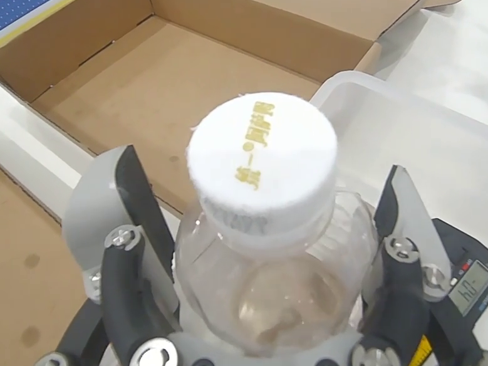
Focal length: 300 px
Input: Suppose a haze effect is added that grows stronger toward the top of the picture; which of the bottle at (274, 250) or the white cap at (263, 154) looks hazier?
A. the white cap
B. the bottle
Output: A
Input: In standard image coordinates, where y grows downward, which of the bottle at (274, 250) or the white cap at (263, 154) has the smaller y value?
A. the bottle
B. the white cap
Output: B
